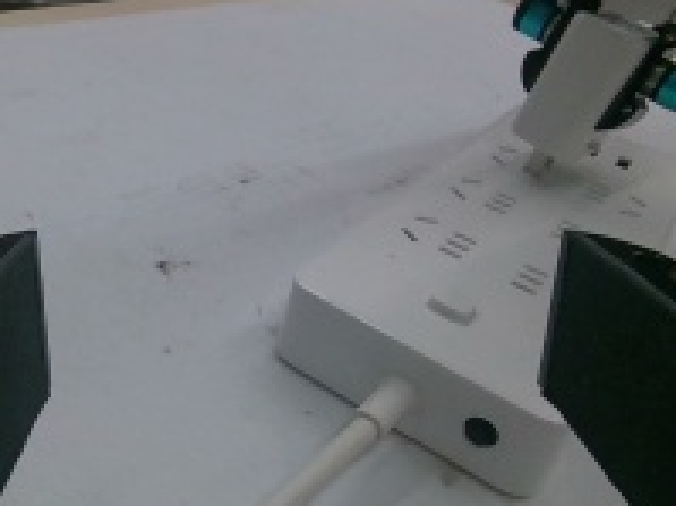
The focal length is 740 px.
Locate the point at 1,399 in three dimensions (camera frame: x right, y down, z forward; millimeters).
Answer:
(-40, 17, 82)

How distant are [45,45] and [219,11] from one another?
146 millimetres

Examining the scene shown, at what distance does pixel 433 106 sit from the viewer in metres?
0.437

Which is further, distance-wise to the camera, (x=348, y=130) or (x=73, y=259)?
(x=348, y=130)

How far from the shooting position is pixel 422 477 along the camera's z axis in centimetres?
20.5

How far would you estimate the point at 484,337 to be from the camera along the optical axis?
0.214 m

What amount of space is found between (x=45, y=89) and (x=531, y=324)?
264 mm

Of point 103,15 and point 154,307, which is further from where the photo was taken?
point 103,15

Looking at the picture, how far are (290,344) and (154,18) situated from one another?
0.334m

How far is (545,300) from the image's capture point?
237 mm

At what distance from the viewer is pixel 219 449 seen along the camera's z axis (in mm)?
196

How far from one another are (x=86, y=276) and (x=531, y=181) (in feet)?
0.583

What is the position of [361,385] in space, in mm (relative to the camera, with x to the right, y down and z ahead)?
(6, 38, 215)

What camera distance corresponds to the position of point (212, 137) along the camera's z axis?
349mm

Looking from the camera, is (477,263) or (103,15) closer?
(477,263)

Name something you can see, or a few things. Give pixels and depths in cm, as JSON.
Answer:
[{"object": "charger", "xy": [579, 86], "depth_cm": 28.5}]

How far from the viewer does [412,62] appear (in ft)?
1.643

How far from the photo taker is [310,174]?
1.112 ft
